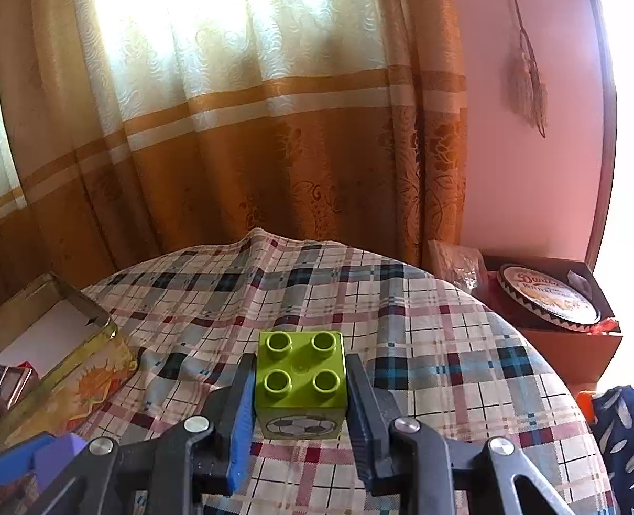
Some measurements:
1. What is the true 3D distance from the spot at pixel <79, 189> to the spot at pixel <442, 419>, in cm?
80.0 centimeters
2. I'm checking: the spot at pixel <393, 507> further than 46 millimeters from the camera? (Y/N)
Y
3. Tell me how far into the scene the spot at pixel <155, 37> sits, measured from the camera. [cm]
46.1 centimeters
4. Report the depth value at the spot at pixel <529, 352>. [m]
0.169 meters
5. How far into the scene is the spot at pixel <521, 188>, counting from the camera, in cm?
62.9 centimeters
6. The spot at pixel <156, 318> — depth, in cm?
27.9 centimeters
